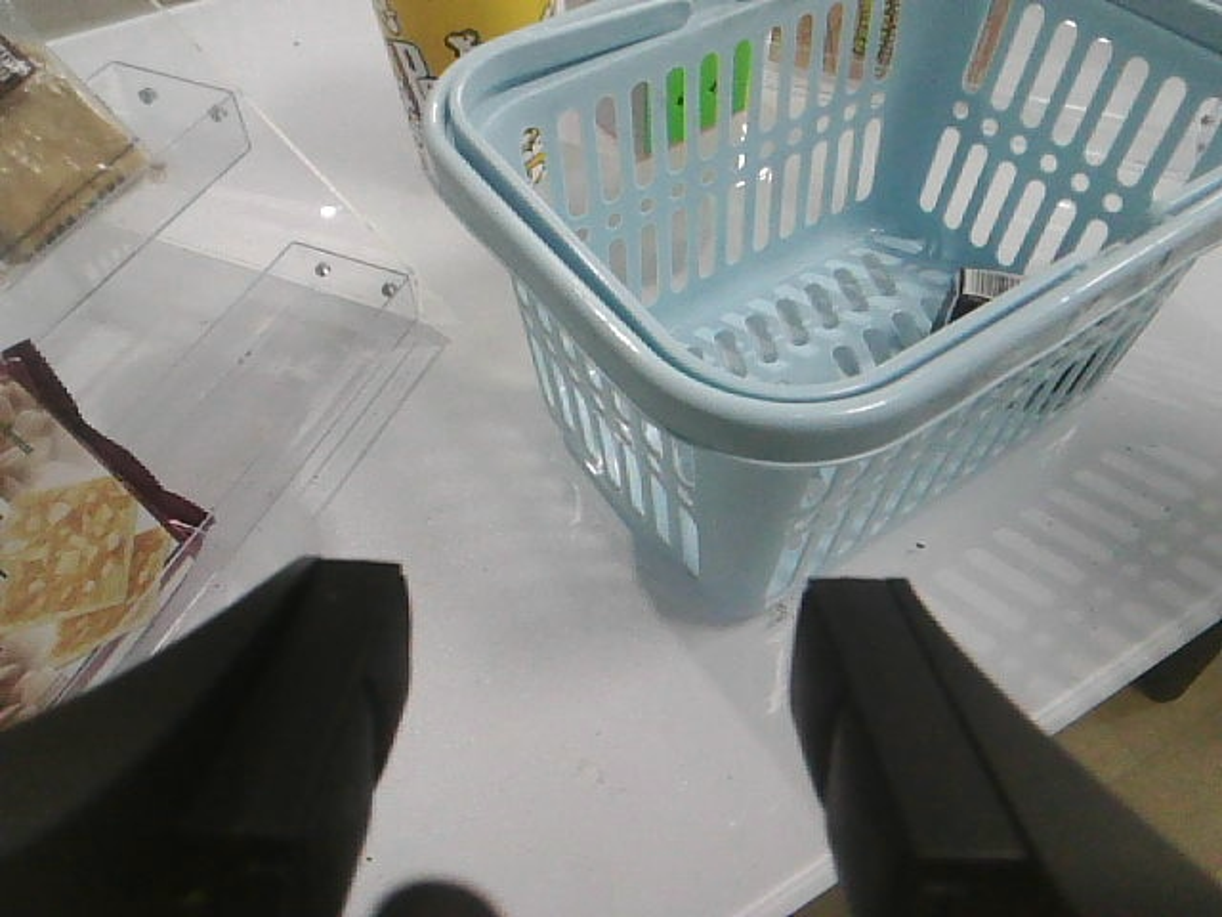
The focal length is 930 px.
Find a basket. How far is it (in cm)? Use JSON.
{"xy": [736, 199], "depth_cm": 49.4}
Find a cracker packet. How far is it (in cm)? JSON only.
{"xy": [100, 543], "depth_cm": 38.6}
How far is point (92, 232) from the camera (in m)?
0.421
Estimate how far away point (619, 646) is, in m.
0.412
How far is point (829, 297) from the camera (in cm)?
53.4
